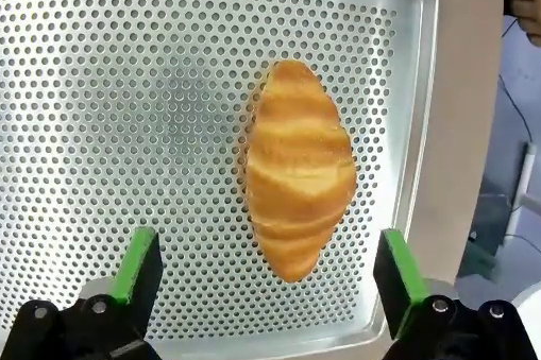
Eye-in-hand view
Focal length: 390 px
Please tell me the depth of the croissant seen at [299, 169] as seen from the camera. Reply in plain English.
In camera coordinates, the croissant seen at [299, 169] has a depth of 20.9 cm.
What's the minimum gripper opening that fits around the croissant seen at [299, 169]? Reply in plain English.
A grasp on the croissant seen at [299, 169] requires a jaw opening of about 6.5 cm.
